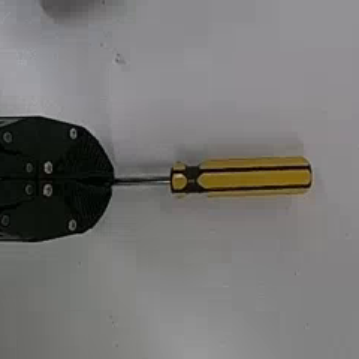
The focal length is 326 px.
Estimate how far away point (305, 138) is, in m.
0.197
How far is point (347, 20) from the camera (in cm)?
19.4
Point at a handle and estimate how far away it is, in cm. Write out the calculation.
Pixel: (249, 177)
Opposite edges: (170, 179), (311, 175)
Apparent size = √((311 - 170)² + (179 - 175)²) = 141 px
Actual size ≈ 7.5 cm
Depth = focal length · actual size / apparent size = 326 · 7.5 / 141 = 17.3 cm
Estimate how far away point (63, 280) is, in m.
0.197
